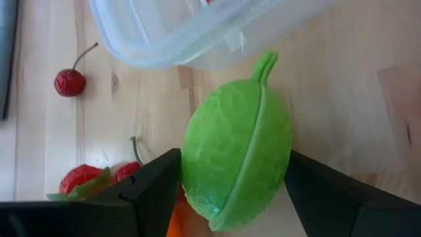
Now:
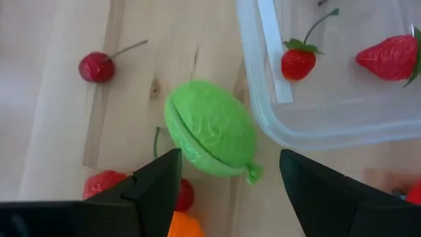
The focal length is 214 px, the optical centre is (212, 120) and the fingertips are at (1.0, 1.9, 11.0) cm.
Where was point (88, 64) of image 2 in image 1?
[57, 80]
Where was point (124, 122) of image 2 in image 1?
[98, 122]
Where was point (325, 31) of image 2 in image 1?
out of view
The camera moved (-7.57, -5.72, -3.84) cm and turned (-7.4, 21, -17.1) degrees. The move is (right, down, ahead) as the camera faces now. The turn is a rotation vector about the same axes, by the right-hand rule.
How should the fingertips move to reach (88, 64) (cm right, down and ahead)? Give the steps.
Same point in image 1: (57, 80)
Lens distortion: small
Without the rotation = (57, 80) rotated by (7.4, -21, 17.1) degrees = (-94, -61)
Shift in x = -94 - 88 = -182 px
Pixels from centre = -94 - 212 = -306 px
Depth = (focal length * move right - pixels from centre * move ahead) / shift = (214 * (-7.57) - (-306) * (-3.84)) / (-182) = (-1619.98 - 1175.04) / (-182) = -2795.02 / (-182) = 15.4 cm
Right of the camera = (x - centre x) * depth / focal length = (88 - 212) * 15.4 / 214 = -8.9 cm
Down from the camera = (y - centre y) * depth / focal length = (64 - 120) * 15.4 / 214 = -4.0 cm
From the fingertips = (right, down, depth) - fingertips = (-8.9, -4.0, 15.4) - (1.0, 1.9, 11.0) = (-9.9, -5.9, 4.4) cm
Between the fingers? no
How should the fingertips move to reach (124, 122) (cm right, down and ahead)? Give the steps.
Same point in image 1: (98, 122)
Lens distortion: small
Without the rotation = (98, 122) rotated by (7.4, -21, 17.1) degrees = (-26, 29)
Shift in x = -26 - 124 = -150 px
Pixels from centre = -26 - 212 = -238 px
Depth = (focal length * move right - pixels from centre * move ahead) / shift = (214 * (-7.57) - (-238) * (-3.84)) / (-150) = (-1619.98 - 913.92) / (-150) = -2533.9 / (-150) = 16.9 cm
Right of the camera = (x - centre x) * depth / focal length = (124 - 212) * 16.9 / 214 = -6.9 cm
Down from the camera = (y - centre y) * depth / focal length = (122 - 120) * 16.9 / 214 = 0.2 cm
From the fingertips = (right, down, depth) - fingertips = (-6.9, 0.2, 16.9) - (1.0, 1.9, 11.0) = (-7.9, -1.7, 5.9) cm
Between the fingers? no
